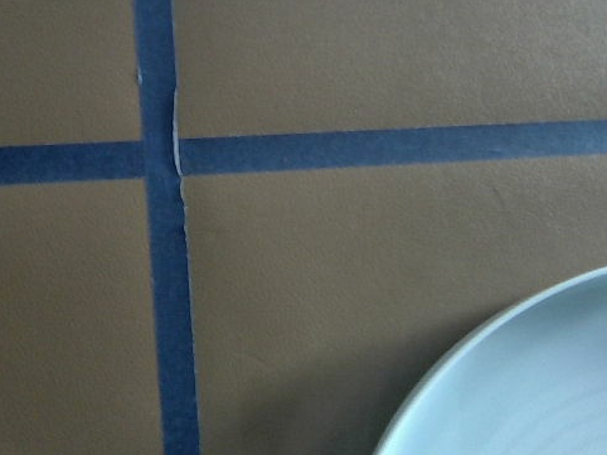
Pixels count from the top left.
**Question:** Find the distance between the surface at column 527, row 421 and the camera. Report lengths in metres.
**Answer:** Somewhere near 0.178 metres.

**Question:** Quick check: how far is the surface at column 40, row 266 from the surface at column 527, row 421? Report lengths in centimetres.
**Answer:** That's roughly 14.6 centimetres.

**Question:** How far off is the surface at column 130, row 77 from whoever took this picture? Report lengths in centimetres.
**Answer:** 16.0 centimetres from the camera.

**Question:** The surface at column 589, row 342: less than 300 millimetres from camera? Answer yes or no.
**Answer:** yes

